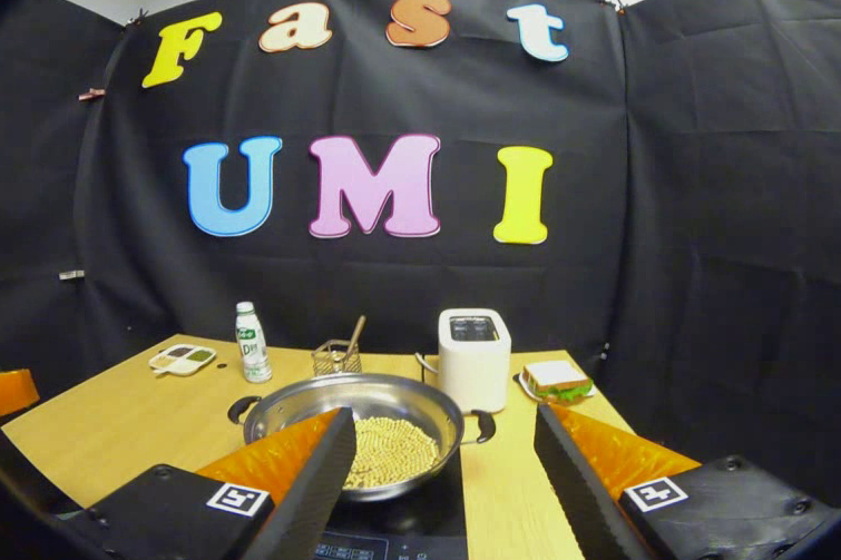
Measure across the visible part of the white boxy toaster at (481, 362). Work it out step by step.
Actual size ≈ 12.5 cm
Edge pixels: (438, 362), (510, 362)
Size in pixels = 510 − 438 = 72 px
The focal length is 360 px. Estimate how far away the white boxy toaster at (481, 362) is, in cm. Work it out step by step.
Depth = focal length × actual size / size in pixels = 360 × 12.5 / 72 = 62.5 cm
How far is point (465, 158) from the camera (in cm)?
98.7
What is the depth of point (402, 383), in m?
0.514
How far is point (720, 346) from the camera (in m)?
0.683
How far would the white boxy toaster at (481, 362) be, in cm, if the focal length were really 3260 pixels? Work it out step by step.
Depth = focal length × actual size / size in pixels = 3260 × 12.5 / 72 = 566.0 cm
